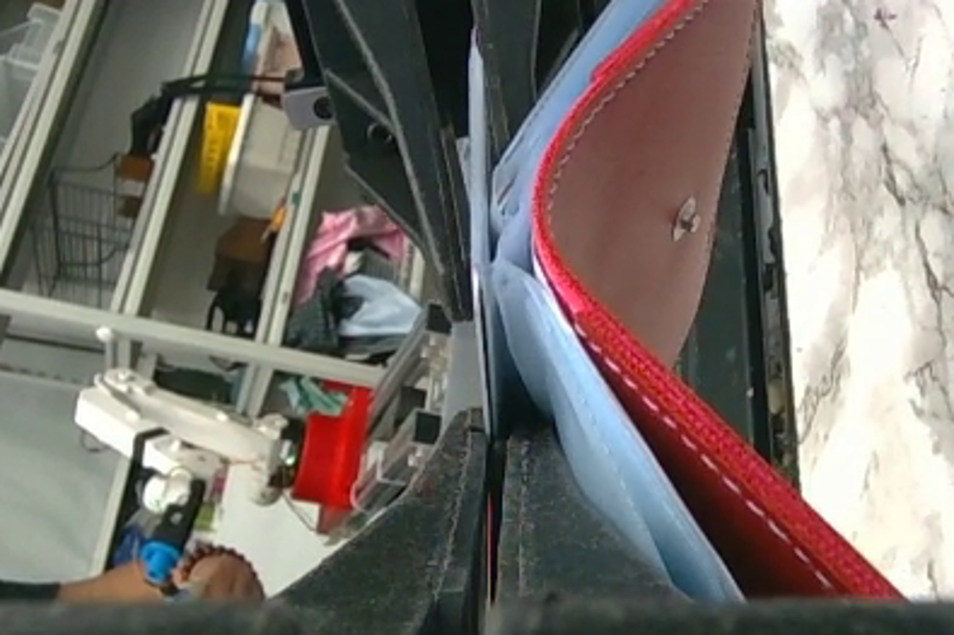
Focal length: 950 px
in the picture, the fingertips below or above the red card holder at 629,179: below
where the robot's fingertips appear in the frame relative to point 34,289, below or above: below
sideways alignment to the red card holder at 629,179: right: 2 centimetres
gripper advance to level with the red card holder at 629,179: 2 centimetres
